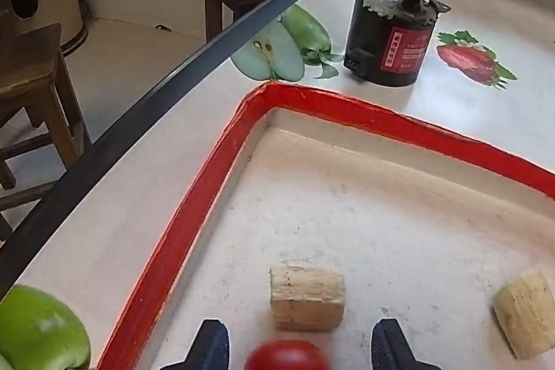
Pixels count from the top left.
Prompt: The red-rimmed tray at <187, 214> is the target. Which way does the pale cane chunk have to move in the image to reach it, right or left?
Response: Left.

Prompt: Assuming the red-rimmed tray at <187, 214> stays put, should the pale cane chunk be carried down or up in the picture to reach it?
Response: Up.

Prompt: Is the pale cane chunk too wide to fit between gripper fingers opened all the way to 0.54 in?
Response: Yes.

